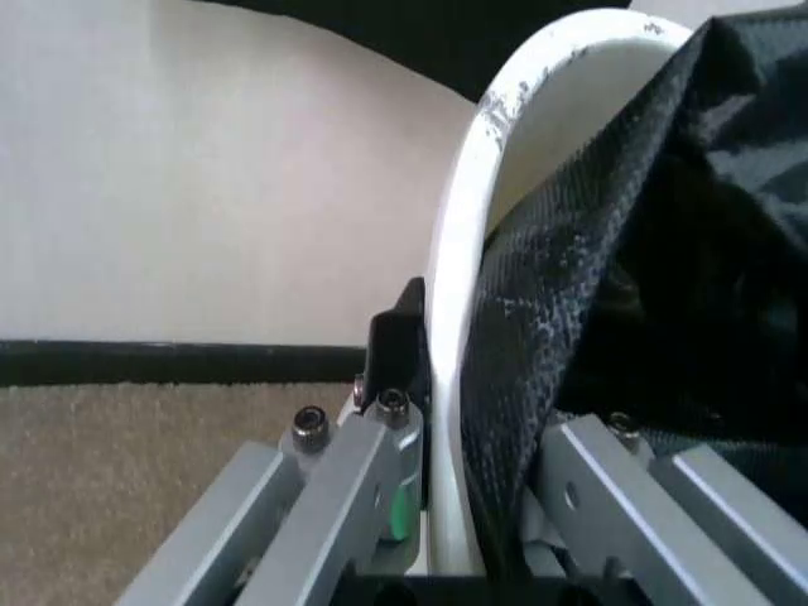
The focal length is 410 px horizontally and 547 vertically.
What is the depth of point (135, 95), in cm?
30.2
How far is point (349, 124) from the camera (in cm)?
36.3
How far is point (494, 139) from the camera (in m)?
0.113
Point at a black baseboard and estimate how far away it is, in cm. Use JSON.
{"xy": [29, 362], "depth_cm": 41.2}
